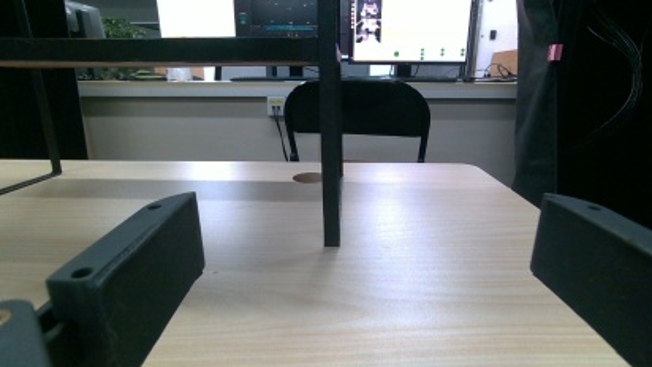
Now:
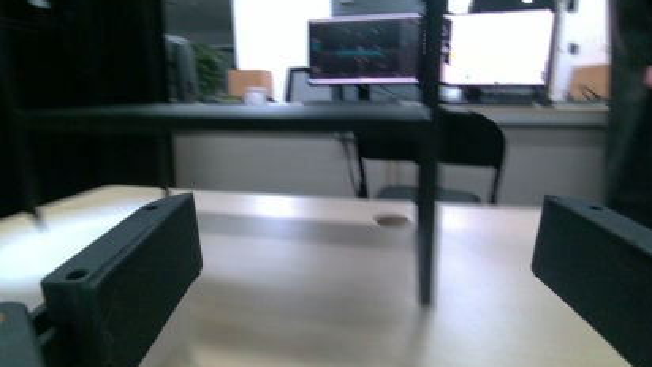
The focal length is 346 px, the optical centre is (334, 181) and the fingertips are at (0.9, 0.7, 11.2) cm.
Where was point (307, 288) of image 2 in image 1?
[223, 238]
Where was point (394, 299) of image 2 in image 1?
[307, 242]
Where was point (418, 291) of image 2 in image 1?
[323, 234]
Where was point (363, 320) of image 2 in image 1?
[271, 262]
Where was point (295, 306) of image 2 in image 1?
[208, 255]
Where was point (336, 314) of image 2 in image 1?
[250, 258]
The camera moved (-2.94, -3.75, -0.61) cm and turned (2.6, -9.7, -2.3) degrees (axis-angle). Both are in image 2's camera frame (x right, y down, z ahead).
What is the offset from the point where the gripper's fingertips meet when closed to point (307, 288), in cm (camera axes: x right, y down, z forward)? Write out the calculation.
Same point in image 1: (223, 238)
Lens distortion: small
With the camera's turn undone = (223, 238) rotated by (-2.6, 9.7, 2.3) degrees = (282, 249)
Disparity in y = 249 - 288 = -39 px
Pixels from centre = 249 - 181 = 68 px
Depth = (focal length * move down - pixels from centre * move ahead) / disparity = (346 * (-3.75) - 68 * (-0.61)) / (-39) = (-1297.5 - (-41.48)) / (-39) = -1256.02 / (-39) = 32.2 cm
Right of the camera = (x - centre x) * depth / focal length = (307 - 334) * 32.2 / 346 = -2.5 cm
Down from the camera = (y - centre y) * depth / focal length = (288 - 181) * 32.2 / 346 = 10.0 cm
From the fingertips = (right, down, depth) - fingertips = (-2.5, 10.0, 32.2) - (0.9, 0.7, 11.2) = (-3.4, 9.3, 21.0) cm
Between the fingers? no
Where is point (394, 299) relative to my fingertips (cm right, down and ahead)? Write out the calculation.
Same point in image 1: (307, 242)
Lens distortion: small
With the camera's turn undone = (307, 242) rotated by (-2.6, 9.7, 2.3) degrees = (363, 258)
Disparity in y = 258 - 299 = -41 px
Pixels from centre = 258 - 181 = 77 px
Depth = (focal length * move down - pixels from centre * move ahead) / disparity = (346 * (-3.75) - 77 * (-0.61)) / (-41) = (-1297.5 - (-46.97)) / (-41) = -1250.53 / (-41) = 30.5 cm
Right of the camera = (x - centre x) * depth / focal length = (394 - 334) * 30.5 / 346 = 5.3 cm
Down from the camera = (y - centre y) * depth / focal length = (299 - 181) * 30.5 / 346 = 10.4 cm
From the fingertips = (right, down, depth) - fingertips = (5.3, 10.4, 30.5) - (0.9, 0.7, 11.2) = (4.4, 9.7, 19.3) cm
Between the fingers? no
